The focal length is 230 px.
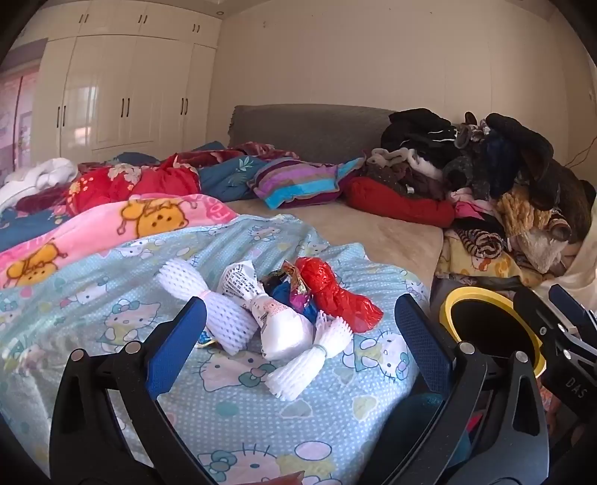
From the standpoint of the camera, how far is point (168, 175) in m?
0.786

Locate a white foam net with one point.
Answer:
[209,309]

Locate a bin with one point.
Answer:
[522, 331]

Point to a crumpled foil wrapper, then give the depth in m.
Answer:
[294,287], 0.310 m

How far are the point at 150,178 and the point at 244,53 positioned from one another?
7.995 feet

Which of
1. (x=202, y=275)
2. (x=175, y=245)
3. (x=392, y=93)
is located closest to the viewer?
(x=202, y=275)

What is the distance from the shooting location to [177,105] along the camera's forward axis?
222.6 cm

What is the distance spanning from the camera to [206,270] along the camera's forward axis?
41.7cm

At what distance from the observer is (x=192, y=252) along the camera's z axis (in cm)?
48.2

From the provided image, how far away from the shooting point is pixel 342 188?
3.337 ft

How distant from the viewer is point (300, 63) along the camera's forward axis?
70.63 inches

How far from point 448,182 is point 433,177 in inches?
4.08

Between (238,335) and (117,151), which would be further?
(117,151)

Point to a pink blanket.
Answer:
(111, 227)

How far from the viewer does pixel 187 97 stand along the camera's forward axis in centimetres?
229.4

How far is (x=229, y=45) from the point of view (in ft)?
7.005

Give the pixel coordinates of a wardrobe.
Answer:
(123,97)

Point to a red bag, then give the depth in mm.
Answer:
(335,294), 307 mm

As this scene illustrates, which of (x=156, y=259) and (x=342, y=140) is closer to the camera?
(x=156, y=259)

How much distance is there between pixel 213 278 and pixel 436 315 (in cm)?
93.9

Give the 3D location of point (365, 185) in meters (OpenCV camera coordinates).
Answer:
(0.291, -0.226, 0.944)

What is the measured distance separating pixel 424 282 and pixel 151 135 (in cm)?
291.8

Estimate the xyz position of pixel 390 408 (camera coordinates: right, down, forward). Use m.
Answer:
(0.116, 0.216, 0.213)
